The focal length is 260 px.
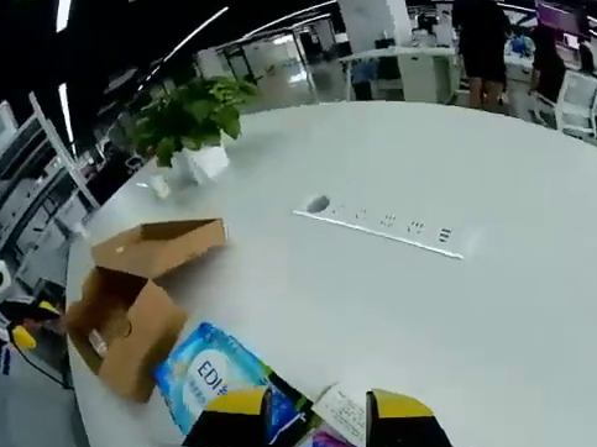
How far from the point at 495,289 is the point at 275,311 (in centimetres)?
26.9

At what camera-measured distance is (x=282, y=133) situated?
2.753 ft

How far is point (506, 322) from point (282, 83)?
5724mm

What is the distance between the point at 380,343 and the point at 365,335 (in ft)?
0.063

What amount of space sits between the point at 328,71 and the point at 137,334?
5.421m

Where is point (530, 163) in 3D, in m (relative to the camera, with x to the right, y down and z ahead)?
(0.459, -0.150, 0.364)

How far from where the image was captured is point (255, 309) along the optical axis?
0.325 meters

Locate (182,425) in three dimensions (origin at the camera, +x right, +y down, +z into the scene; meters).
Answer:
(-0.131, 0.205, 0.195)

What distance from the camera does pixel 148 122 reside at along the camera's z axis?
548mm

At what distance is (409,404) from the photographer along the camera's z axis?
0.075 metres

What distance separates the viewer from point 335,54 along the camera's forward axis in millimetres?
4481

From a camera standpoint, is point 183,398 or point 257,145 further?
point 257,145

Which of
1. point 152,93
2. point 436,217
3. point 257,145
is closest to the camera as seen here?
point 436,217

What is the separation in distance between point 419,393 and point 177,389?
26.1 cm

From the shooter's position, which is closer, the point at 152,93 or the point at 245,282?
the point at 245,282

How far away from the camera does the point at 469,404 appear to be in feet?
0.498

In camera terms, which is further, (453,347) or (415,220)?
(415,220)

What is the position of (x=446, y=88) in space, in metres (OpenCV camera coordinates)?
(1.694, -1.718, 2.468)

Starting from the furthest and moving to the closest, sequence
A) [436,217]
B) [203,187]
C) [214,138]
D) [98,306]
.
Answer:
[203,187] > [214,138] > [98,306] > [436,217]

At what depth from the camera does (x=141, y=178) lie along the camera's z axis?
1.308 metres

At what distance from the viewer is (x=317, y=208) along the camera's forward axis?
17.56 inches

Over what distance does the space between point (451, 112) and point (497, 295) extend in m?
0.623

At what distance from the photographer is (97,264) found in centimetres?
44.0
